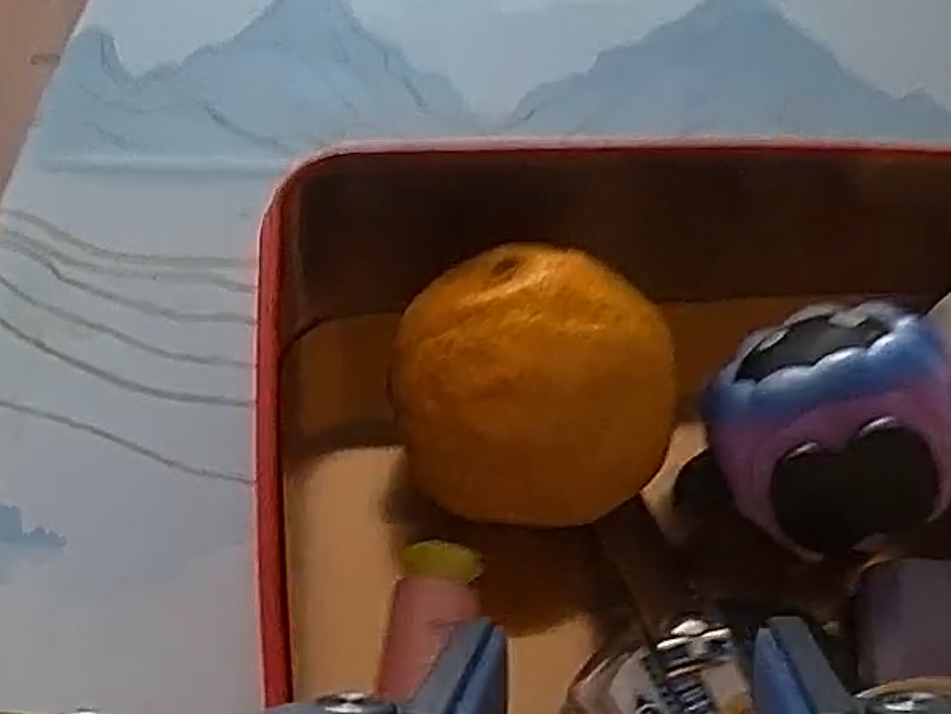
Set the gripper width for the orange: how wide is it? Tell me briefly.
About 2in, judging by the image.
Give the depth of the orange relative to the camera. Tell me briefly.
Roughly 8in.
